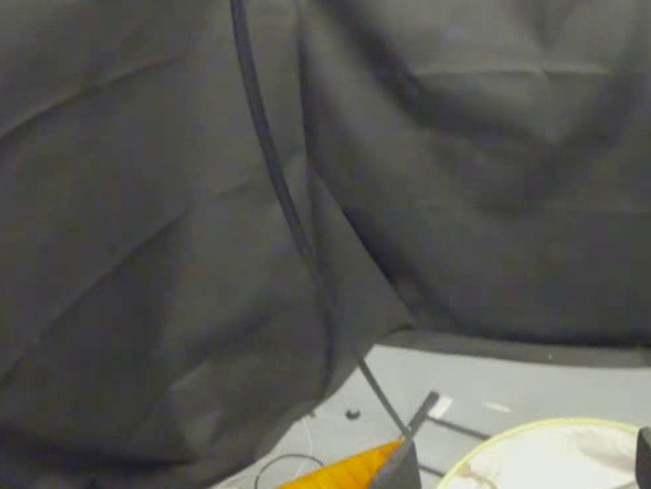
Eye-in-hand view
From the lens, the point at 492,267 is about 109.2 centimetres away.
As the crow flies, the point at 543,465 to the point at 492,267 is 65.9 centimetres.
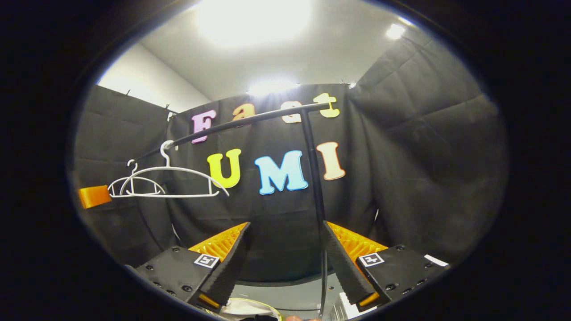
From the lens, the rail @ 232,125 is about 28.2 centimetres away.
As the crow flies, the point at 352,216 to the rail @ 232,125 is 100.6 centimetres.
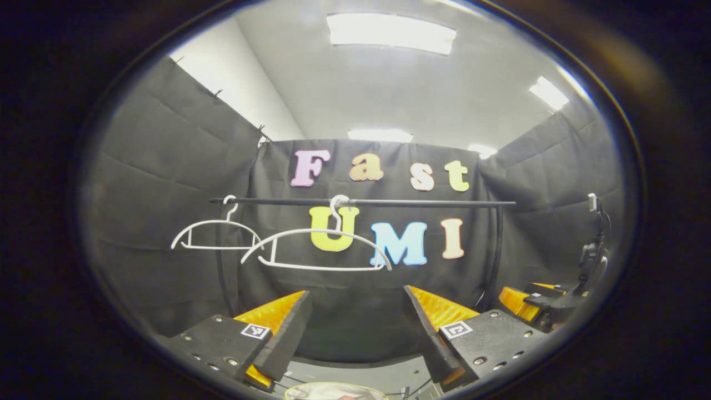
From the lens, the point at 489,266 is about 89.2 centimetres away.
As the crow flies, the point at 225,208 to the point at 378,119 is 282.6 centimetres.
